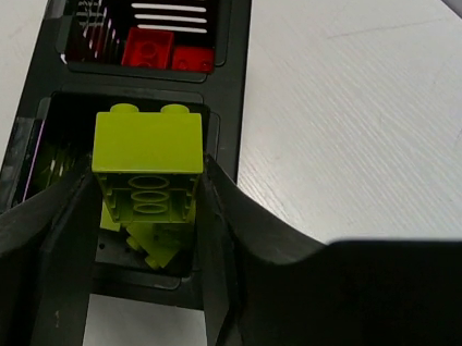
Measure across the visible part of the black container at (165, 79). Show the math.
Physical size ≈ 10.5 cm
Opposite edges: (29, 68), (243, 86)
Size in pixels = √((243 − 29)² + (86 − 68)²) = 215 px
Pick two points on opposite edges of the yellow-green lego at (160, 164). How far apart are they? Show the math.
Physical size ≈ 3.1 cm
Opposite edges: (93, 164), (203, 164)
Size in pixels = 203 − 93 = 110 px
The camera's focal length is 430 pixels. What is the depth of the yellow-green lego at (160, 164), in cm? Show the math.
Distance = focal length × physical size ÷ size in pixels = 430 × 3.1 ÷ 110 = 12.1 cm
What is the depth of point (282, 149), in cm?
31.7
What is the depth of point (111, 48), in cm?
29.1
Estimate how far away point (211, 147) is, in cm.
18.8
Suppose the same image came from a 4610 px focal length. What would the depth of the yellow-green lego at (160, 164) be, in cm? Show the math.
Distance = focal length × physical size ÷ size in pixels = 4610 × 3.1 ÷ 110 = 129.9 cm
